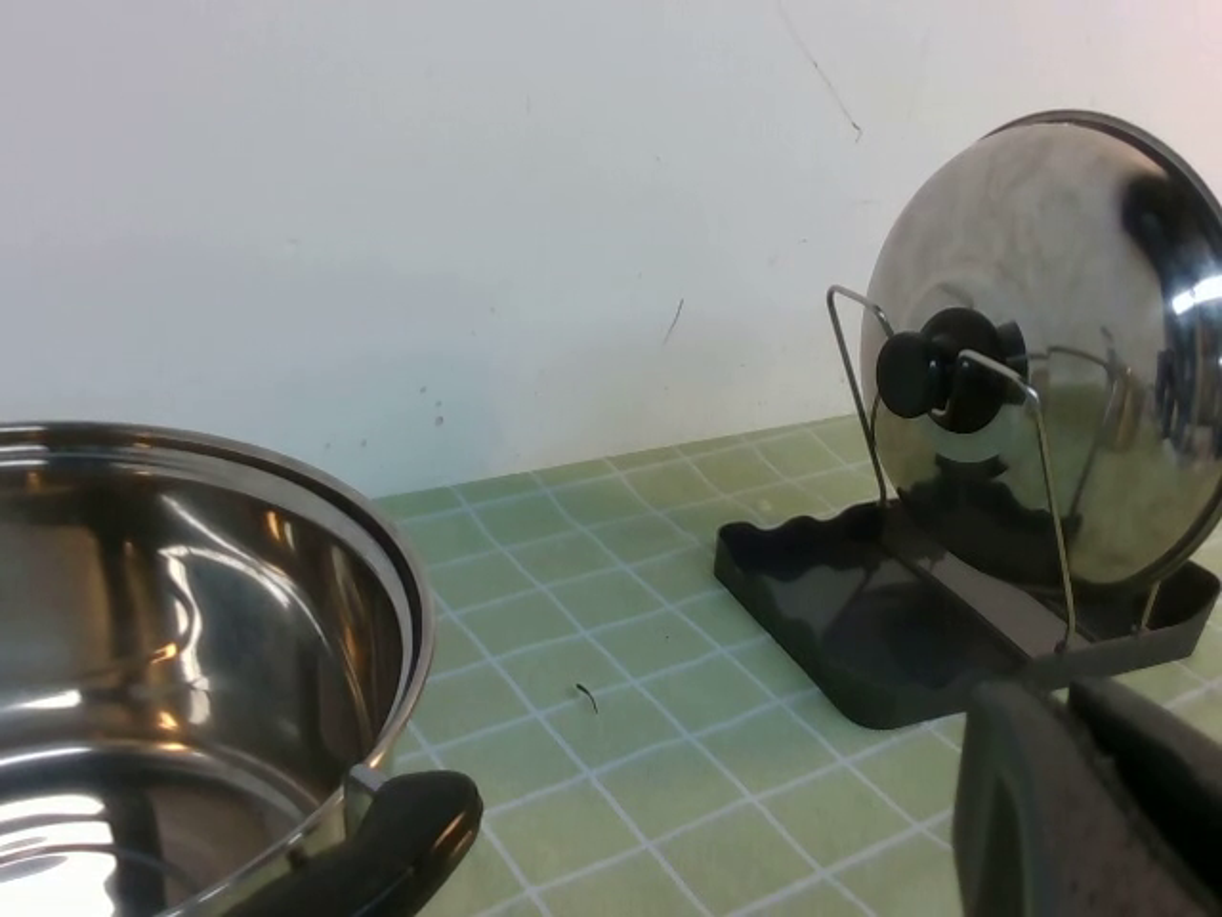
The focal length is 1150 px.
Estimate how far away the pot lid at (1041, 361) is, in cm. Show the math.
True size ≈ 20.5 cm
Endpoints: (1041, 115), (1041, 587)
Apparent size = 587 - 115 = 472 px
Distance = focal length * true size / apparent size = 1150 * 20.5 / 472 = 49.9 cm
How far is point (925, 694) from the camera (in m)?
0.51
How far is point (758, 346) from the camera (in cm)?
71.4
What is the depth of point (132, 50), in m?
0.47
